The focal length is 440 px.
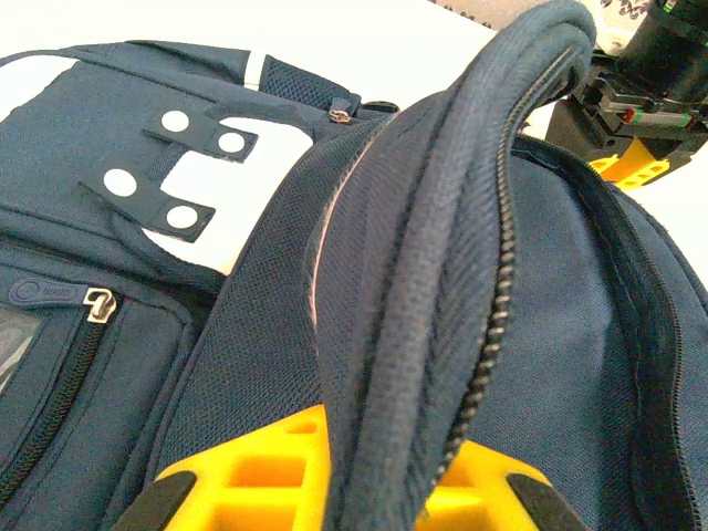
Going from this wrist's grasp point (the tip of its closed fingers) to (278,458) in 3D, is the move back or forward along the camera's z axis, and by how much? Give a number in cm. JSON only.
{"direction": "back", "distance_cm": 2.2}

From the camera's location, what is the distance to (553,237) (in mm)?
207

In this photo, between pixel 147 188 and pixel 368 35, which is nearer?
pixel 147 188

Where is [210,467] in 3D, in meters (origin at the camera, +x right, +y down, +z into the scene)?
(-0.021, 0.030, 0.065)

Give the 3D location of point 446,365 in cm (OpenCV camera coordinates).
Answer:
(1.4, 1.4, 6.1)

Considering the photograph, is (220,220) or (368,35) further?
(368,35)

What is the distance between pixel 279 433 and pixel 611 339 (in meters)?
0.17

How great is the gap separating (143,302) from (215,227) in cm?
4.8

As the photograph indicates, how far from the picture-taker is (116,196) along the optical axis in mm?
203

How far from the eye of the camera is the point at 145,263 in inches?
7.58

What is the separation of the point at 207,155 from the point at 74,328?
0.11 meters

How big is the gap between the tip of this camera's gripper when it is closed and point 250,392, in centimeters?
6.5

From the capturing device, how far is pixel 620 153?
0.28 m

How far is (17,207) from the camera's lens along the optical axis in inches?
7.57

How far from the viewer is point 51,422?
154 millimetres

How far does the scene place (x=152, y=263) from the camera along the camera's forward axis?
191mm

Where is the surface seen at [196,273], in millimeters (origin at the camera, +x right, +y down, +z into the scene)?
(-67, 2, 192)

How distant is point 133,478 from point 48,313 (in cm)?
7.4

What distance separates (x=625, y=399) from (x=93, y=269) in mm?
229

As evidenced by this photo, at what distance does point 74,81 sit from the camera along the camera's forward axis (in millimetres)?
249

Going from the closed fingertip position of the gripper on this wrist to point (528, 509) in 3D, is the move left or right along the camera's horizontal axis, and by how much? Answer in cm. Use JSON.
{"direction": "right", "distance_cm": 2.3}

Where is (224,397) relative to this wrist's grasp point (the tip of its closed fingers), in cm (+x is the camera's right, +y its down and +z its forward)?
(-4.3, 1.0, 5.5)

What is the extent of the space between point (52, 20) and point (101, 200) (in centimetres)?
32.1

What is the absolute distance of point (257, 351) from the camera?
0.523 feet

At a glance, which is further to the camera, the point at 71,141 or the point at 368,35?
the point at 368,35
